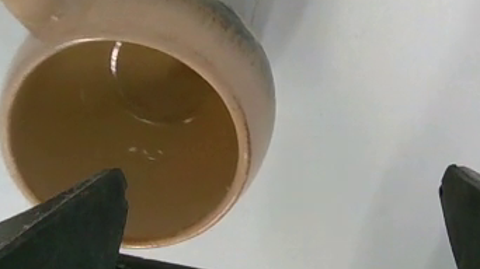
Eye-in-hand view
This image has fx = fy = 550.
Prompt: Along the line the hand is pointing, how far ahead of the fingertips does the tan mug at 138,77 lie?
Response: Close to 3.6 inches.

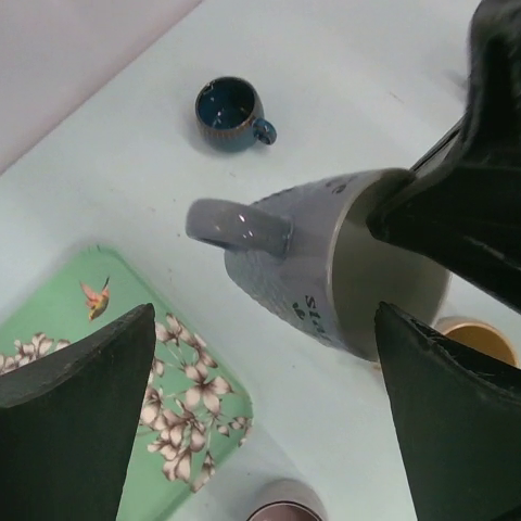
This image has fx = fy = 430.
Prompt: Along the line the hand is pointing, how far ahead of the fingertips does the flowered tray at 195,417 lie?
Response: Close to 3.7 inches.

